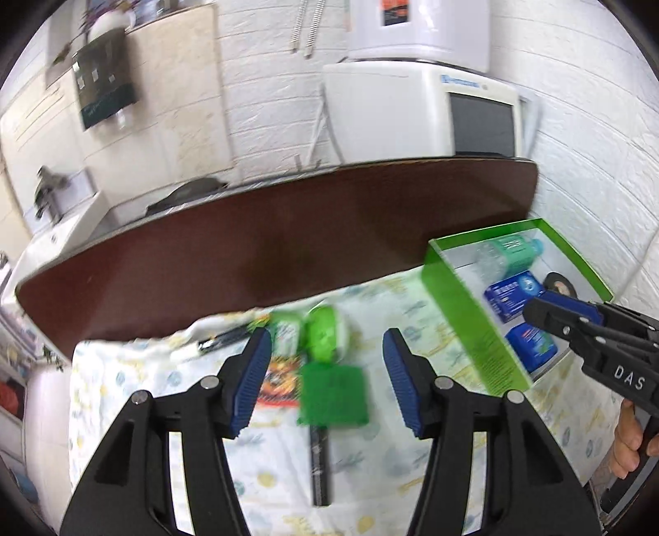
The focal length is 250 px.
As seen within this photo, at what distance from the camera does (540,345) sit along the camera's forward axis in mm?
173

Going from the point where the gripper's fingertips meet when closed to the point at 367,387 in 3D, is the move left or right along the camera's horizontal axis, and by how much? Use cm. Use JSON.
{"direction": "right", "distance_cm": 3.5}

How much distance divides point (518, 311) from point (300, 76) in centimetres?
68.8

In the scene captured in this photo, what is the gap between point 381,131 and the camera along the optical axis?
34.2 centimetres

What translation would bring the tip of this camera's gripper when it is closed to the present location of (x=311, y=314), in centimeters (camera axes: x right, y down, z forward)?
(-1.9, 0.8, 10.3)

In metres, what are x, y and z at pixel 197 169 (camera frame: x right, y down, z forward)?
(-0.363, -0.272, 0.574)

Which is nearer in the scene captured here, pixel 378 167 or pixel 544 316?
pixel 544 316

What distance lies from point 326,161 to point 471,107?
498 mm

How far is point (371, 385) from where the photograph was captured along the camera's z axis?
222 mm

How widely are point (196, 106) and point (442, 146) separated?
57.6cm

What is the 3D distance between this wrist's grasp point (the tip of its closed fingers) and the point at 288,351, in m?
0.085

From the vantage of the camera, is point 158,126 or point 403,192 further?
point 158,126

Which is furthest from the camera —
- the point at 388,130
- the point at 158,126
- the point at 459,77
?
the point at 158,126

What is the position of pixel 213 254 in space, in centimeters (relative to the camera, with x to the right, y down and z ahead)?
(-10.6, -1.4, 20.8)

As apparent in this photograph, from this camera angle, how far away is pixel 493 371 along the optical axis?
191mm

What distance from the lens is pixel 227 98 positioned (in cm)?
48.3

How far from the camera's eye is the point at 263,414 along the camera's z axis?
201mm

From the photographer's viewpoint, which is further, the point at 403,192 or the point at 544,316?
the point at 403,192

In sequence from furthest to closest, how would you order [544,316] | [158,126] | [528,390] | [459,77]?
[158,126], [459,77], [528,390], [544,316]

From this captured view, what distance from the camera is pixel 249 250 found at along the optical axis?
218 mm

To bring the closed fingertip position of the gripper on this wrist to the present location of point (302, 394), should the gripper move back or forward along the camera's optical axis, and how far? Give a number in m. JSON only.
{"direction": "forward", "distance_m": 0.054}

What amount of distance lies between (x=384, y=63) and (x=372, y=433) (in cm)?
44.5

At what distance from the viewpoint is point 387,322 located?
0.898 ft

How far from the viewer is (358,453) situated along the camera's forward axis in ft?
0.574

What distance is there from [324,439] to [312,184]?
217 millimetres

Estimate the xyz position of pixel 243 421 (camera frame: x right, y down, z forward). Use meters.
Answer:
(-0.028, 0.049, 0.066)

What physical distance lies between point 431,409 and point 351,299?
22.6 centimetres
